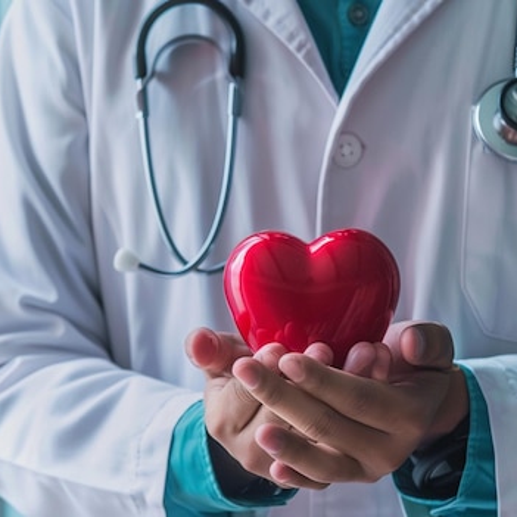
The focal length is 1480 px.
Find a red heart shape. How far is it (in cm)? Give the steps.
Location: (312, 290)
Opposite edges: (226, 289), (398, 290)
Span in pixels = √((398 - 226)² + (290 - 289)²) = 172 px
Real span ≈ 8.1 cm
Distance from the camera = focal length · real span / span in pixels = 1480 · 8.1 / 172 = 69.7 cm
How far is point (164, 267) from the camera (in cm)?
86.6
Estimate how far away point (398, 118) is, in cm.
82.8
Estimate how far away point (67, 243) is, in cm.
89.3
